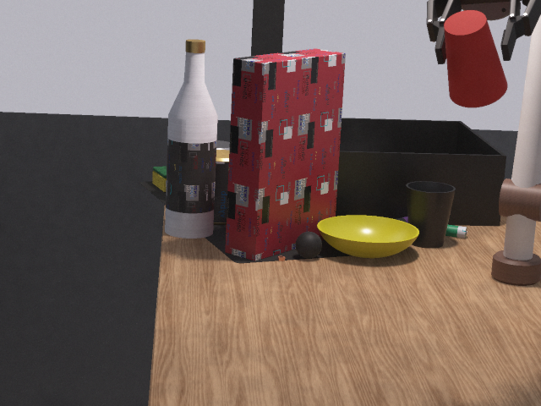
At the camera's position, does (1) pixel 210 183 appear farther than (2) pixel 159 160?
No

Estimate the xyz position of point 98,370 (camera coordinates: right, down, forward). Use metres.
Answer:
(-0.441, 0.428, 3.373)

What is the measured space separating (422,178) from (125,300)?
191.1 cm

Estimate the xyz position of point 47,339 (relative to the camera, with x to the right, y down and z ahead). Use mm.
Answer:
(-604, 370, 3568)

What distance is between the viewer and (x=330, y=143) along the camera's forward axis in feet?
6.63

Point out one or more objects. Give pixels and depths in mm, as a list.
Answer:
- bottle (191,152): 1999 mm
- box (282,149): 1930 mm

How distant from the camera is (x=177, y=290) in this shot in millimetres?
1783

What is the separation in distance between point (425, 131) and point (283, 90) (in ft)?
1.99

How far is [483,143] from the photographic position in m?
2.28

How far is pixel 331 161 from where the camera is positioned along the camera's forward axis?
203.2 centimetres

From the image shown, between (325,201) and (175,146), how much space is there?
248 mm

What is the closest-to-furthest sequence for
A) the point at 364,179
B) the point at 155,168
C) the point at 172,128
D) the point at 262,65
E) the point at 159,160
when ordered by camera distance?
the point at 262,65 → the point at 172,128 → the point at 364,179 → the point at 155,168 → the point at 159,160

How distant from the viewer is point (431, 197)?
2.02m

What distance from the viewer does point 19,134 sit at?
615.8cm

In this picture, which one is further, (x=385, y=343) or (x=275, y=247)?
(x=275, y=247)

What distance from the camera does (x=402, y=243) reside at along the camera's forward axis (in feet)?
6.38

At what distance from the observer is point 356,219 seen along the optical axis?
2.07m

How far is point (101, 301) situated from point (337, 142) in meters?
2.00
